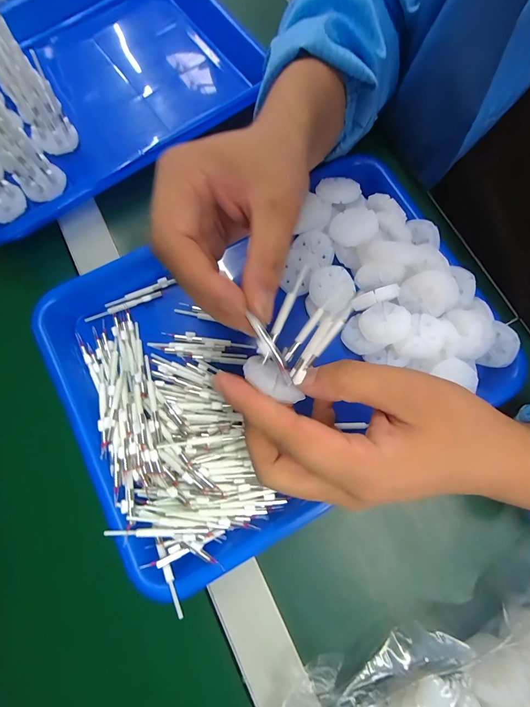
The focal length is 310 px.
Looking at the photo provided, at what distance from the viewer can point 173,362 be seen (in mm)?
261

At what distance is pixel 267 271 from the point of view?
163 millimetres

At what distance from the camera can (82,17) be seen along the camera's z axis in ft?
1.19

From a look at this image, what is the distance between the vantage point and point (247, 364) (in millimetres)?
180

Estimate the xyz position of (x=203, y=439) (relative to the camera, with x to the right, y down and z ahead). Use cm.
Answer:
(-4.4, 6.2, 22.5)

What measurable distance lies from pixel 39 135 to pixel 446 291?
391mm

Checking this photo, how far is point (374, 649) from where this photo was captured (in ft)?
0.69

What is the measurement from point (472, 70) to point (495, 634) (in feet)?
1.32

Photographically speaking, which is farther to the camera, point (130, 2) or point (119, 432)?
point (130, 2)

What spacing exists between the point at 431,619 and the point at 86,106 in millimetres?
558

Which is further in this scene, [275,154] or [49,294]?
[49,294]

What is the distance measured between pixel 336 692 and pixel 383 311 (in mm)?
266

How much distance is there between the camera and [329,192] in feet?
0.90

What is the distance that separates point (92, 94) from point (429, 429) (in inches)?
17.66

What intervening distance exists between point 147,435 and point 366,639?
0.21m

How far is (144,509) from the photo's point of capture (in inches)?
8.51

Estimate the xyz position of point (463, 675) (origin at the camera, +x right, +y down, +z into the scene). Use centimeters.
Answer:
(12.7, 20.6, 19.5)

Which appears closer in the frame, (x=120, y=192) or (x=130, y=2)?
(x=120, y=192)

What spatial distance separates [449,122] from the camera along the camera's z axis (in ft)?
0.85

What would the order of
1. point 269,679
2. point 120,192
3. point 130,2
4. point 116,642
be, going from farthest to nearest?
1. point 116,642
2. point 130,2
3. point 120,192
4. point 269,679

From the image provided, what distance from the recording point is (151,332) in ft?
0.88

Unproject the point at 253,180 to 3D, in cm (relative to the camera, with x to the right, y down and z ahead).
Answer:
(-0.6, -9.2, 16.6)

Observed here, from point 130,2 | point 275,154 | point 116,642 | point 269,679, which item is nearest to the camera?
point 275,154
